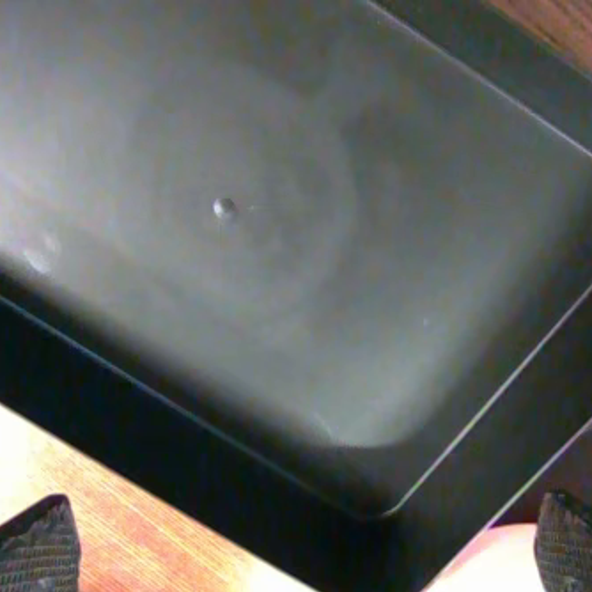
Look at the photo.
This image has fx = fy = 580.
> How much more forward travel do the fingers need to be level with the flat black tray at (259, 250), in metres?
0.137 metres
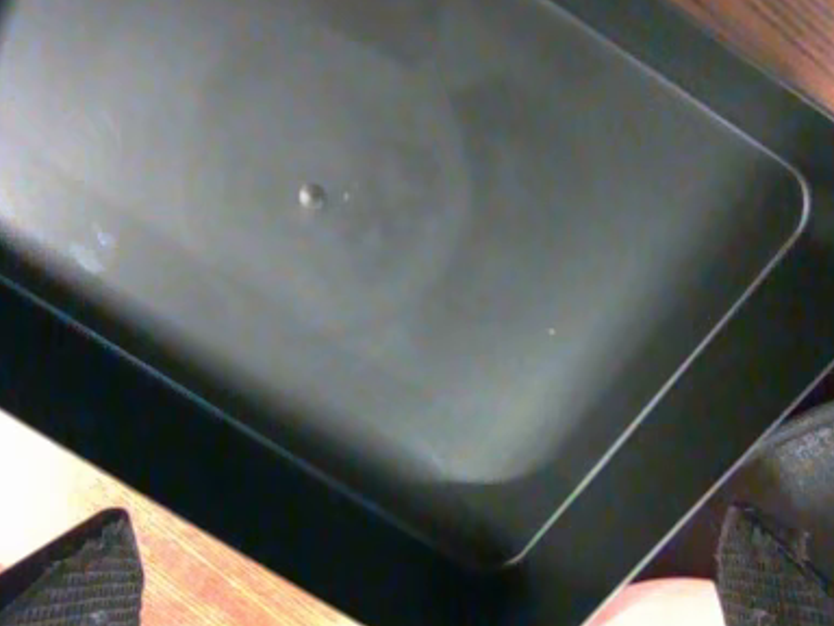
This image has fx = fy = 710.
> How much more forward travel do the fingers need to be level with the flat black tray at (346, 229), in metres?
0.138 metres
